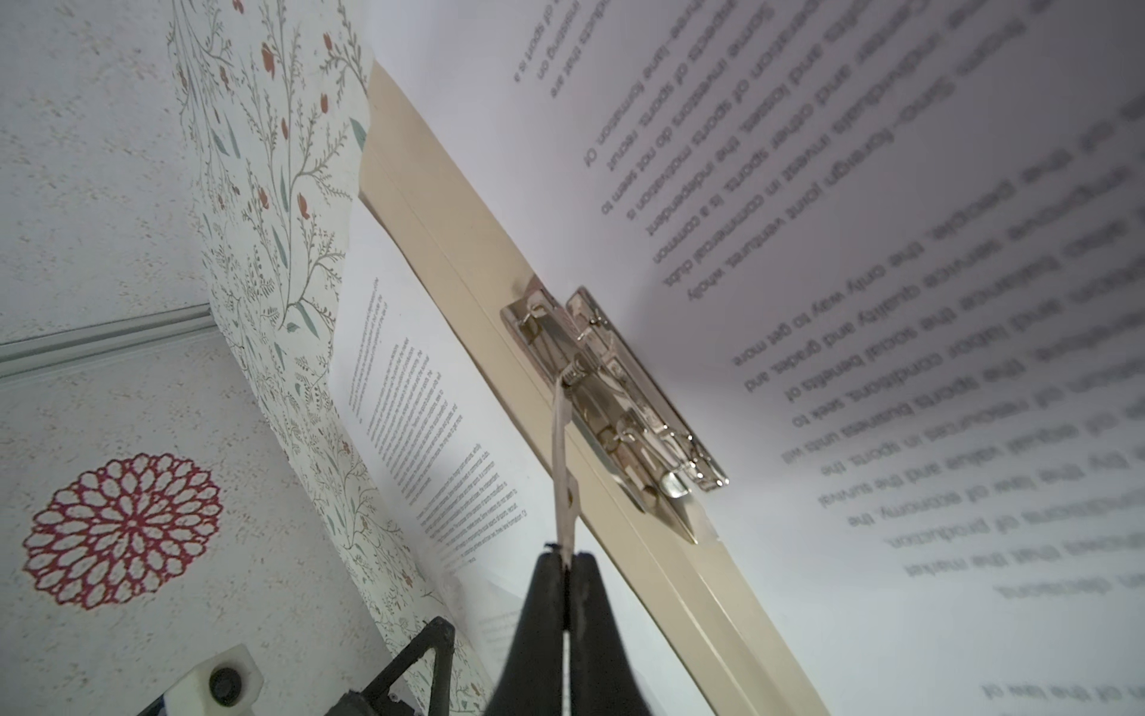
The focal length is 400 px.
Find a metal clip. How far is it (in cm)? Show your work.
Location: (638, 434)
Edge pixels: (529, 290), (715, 537)
Span in pixels = sqrt((715 - 529)^2 + (537 - 290)^2) = 309 px
True span ≈ 9.7 cm
Depth = focal length * true span / span in pixels = 400 * 9.7 / 309 = 12.6 cm
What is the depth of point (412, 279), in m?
0.195
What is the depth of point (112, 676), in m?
0.449
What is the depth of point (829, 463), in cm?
9.8
